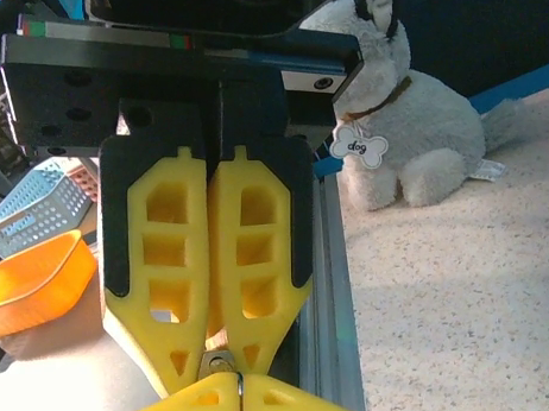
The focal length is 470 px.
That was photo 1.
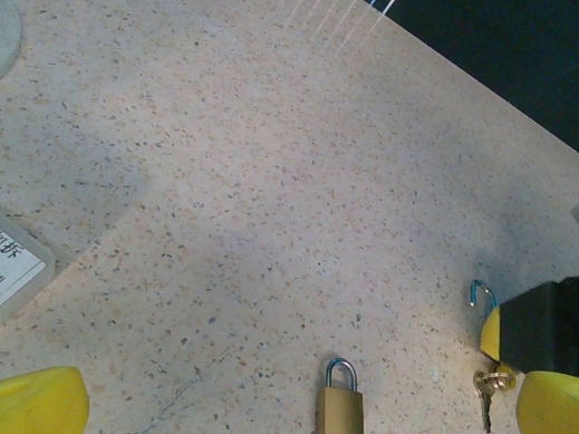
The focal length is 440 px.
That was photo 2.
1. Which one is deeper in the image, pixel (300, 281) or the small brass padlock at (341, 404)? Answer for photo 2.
pixel (300, 281)
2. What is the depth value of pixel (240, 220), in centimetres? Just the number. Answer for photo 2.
26.8
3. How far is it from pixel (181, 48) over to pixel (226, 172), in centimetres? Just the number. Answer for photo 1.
3.4
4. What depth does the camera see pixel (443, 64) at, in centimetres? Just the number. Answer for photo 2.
53.4
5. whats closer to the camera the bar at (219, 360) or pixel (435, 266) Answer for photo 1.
bar at (219, 360)
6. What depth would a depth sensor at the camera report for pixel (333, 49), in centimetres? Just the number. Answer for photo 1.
14.1
